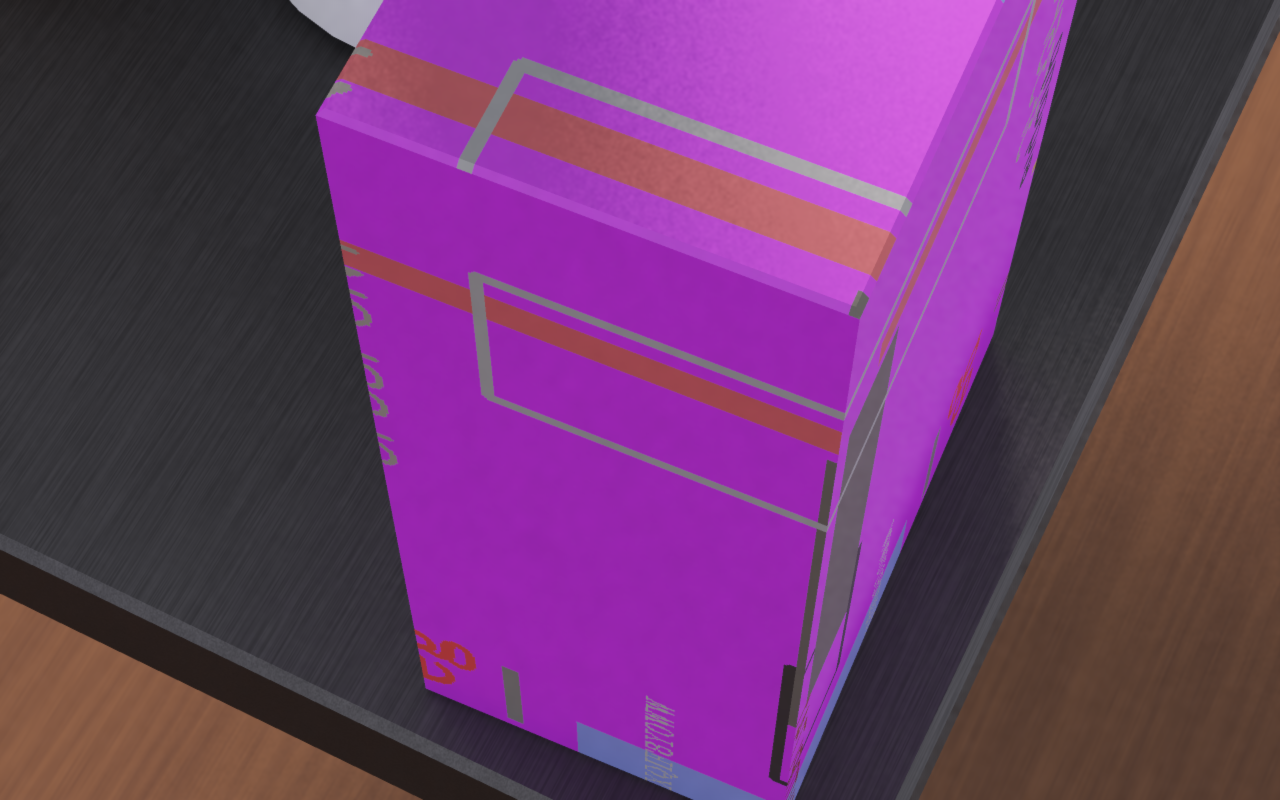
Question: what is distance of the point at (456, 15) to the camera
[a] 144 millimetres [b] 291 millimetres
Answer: [b] 291 millimetres

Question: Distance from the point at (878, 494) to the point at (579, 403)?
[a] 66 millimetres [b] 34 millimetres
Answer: [a] 66 millimetres

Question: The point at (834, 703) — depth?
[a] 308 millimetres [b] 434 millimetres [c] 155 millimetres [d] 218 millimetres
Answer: [b] 434 millimetres

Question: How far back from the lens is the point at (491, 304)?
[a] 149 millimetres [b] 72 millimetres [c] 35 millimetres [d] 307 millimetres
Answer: [d] 307 millimetres

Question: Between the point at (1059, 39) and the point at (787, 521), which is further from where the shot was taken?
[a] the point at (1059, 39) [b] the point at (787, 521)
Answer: [a] the point at (1059, 39)

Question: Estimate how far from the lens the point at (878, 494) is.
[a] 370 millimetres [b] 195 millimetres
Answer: [a] 370 millimetres

